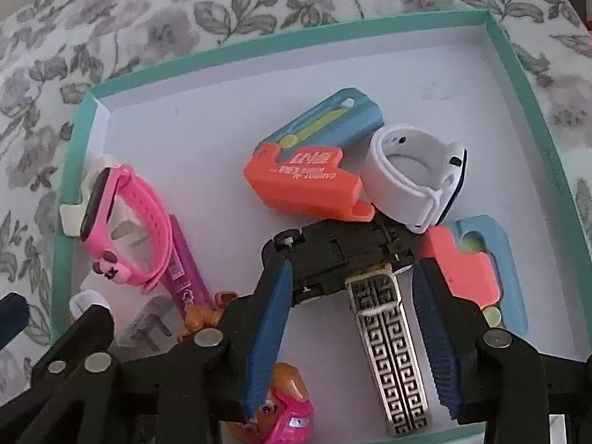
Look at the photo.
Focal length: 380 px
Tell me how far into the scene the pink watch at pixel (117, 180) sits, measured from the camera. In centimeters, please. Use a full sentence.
The camera is separated from the pink watch at pixel (117, 180) by 17.1 centimeters.

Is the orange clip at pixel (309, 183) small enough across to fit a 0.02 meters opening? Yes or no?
No.

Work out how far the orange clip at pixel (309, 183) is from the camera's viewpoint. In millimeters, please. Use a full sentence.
In this image, the depth of the orange clip at pixel (309, 183) is roughly 170 millimeters.

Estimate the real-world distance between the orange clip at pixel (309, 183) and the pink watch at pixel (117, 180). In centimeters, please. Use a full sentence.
The orange clip at pixel (309, 183) and the pink watch at pixel (117, 180) sit about 10.2 centimeters from each other.

